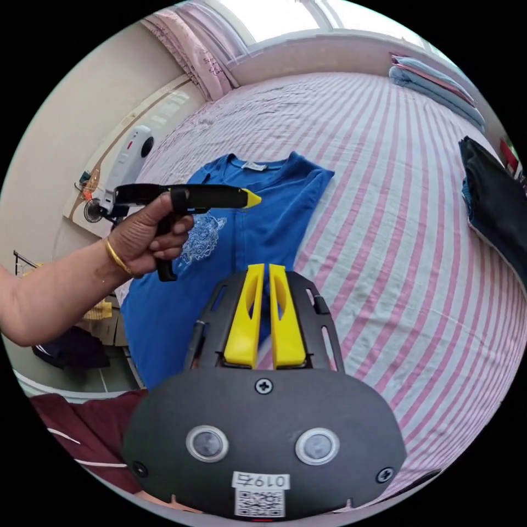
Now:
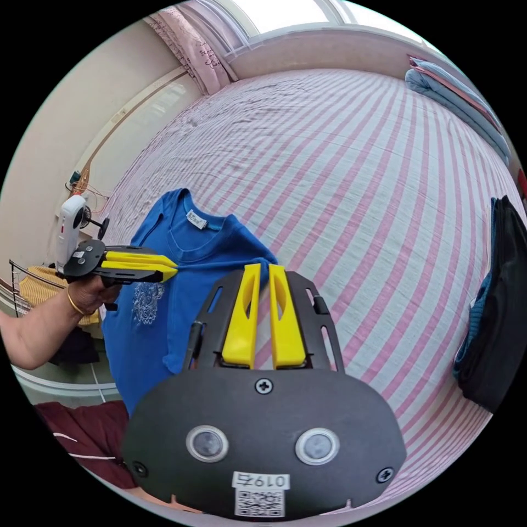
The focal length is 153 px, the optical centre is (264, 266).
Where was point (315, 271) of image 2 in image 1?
[361, 177]
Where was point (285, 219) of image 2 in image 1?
[331, 157]
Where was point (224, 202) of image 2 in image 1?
[277, 154]
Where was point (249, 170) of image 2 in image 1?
[291, 137]
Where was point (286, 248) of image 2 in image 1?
[338, 169]
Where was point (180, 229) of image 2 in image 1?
[235, 178]
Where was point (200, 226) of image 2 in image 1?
[261, 169]
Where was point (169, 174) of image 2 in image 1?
[199, 156]
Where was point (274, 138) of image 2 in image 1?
[302, 119]
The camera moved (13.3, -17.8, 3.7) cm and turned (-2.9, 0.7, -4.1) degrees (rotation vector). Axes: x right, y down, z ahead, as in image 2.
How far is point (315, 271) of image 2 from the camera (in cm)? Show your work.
In image 1: (361, 177)
Lens distortion: too large to triangulate
Depth ≈ 19.1 cm
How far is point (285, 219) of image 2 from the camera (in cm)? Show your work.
In image 1: (331, 157)
Lens distortion: too large to triangulate
Depth ≈ 22.9 cm
